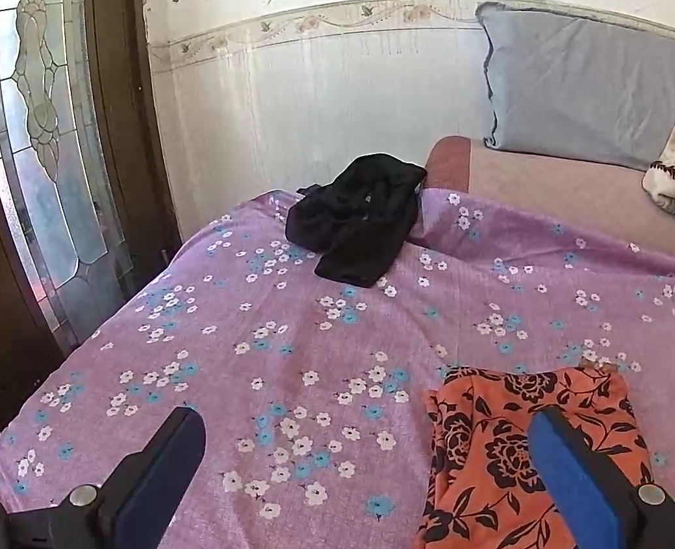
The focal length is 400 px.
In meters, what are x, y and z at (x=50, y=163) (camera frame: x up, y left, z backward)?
(0.294, 0.740, -0.804)

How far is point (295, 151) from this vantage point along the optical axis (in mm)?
1155

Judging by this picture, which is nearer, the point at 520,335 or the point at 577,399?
the point at 577,399

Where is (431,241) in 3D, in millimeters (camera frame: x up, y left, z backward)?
(70, -192, -806)

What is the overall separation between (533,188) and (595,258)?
0.630 ft

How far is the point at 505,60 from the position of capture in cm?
75.3

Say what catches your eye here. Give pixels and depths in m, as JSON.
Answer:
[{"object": "crumpled black garment", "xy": [359, 218], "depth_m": 0.780}, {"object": "grey pillow", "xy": [586, 92], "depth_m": 0.706}, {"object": "purple flowered bedsheet", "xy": [301, 345], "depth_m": 0.571}]

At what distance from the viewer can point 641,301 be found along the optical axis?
588 millimetres

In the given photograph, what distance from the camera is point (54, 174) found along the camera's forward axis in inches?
32.32

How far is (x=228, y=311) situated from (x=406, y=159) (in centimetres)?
65.4

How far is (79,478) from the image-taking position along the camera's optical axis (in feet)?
1.179

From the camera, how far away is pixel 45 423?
0.432 m

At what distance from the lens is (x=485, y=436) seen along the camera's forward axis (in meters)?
0.332

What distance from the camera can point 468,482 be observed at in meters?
0.286

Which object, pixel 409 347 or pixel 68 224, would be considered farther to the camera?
pixel 68 224

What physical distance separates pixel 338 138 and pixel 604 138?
70.7 cm

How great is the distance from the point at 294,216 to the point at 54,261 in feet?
2.187
